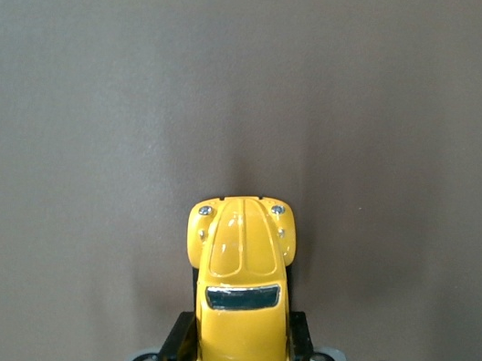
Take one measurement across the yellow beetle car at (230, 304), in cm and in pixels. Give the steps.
Actual span ≈ 3.7 cm
Edges: (195, 304), (288, 304)
Span in pixels = 288 - 195 = 93 px
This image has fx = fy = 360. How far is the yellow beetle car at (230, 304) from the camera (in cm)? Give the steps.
Depth = focal length · actual span / span in pixels = 360 · 3.7 / 93 = 14.3 cm
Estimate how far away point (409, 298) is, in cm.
18.1
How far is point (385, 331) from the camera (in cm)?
18.2
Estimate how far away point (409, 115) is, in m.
0.170
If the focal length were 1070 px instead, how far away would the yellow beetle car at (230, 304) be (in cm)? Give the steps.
Depth = focal length · actual span / span in pixels = 1070 · 3.7 / 93 = 42.6 cm
